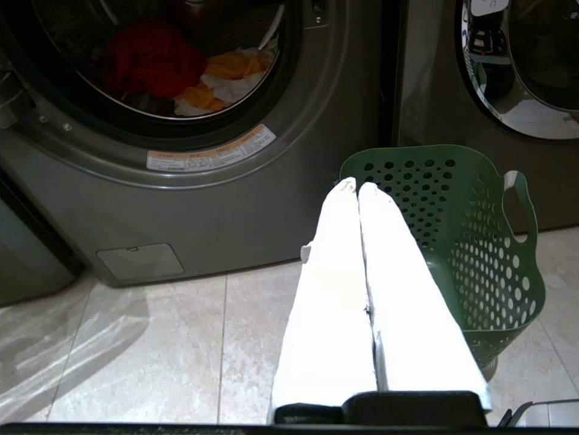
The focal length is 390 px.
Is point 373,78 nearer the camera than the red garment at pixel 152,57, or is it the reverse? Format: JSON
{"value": "point 373,78"}
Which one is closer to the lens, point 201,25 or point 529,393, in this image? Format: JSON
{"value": "point 529,393"}
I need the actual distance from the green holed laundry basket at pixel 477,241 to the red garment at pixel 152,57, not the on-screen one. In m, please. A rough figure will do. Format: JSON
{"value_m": 0.82}
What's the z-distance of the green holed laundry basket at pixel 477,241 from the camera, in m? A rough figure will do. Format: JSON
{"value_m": 0.73}
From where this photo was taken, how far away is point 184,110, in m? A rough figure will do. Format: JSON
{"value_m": 0.99}
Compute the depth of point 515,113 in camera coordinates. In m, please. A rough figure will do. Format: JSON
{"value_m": 0.66}
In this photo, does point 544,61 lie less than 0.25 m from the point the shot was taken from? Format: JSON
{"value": false}
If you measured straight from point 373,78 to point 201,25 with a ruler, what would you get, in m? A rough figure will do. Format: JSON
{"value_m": 0.61}
